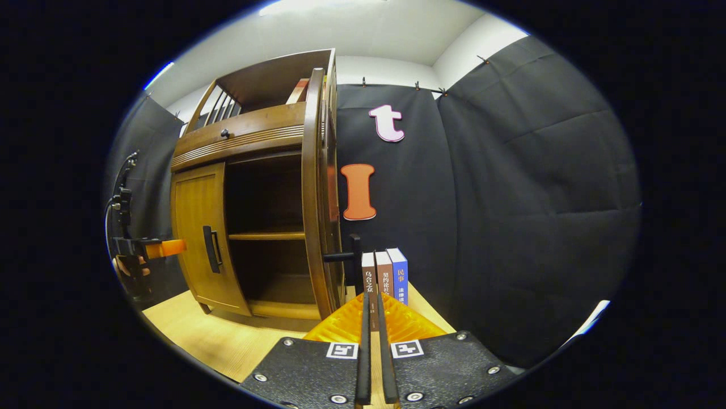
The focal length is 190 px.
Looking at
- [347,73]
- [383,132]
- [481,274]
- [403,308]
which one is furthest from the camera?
[347,73]

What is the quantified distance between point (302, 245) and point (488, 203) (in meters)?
0.90

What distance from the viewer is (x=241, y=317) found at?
457mm

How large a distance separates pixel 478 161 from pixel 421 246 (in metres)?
0.60

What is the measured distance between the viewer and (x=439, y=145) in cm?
97.4

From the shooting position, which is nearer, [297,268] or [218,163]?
[218,163]

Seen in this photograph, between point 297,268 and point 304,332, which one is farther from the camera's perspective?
point 297,268

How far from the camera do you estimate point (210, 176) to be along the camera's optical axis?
37.4 cm

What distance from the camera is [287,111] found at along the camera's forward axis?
15.66 inches

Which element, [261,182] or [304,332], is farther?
[261,182]

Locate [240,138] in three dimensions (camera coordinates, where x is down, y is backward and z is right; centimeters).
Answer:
(-21.8, -38.0, -34.2)

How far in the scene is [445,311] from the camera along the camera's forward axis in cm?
89.2

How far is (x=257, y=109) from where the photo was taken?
0.78 m

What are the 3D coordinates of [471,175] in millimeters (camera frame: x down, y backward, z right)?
(-204, -840, 574)

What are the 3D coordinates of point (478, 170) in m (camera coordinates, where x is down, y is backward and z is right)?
(-0.222, -0.783, 0.587)

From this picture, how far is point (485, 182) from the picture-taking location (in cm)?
74.6

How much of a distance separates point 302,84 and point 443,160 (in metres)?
0.87

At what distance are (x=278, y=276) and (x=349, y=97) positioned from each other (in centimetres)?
125.7

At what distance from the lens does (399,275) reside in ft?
1.49

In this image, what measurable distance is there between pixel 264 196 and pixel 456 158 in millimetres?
1060

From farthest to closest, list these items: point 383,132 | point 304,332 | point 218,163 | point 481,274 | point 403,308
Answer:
point 383,132
point 481,274
point 304,332
point 218,163
point 403,308

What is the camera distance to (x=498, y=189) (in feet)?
2.19

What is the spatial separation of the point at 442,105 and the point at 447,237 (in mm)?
1000
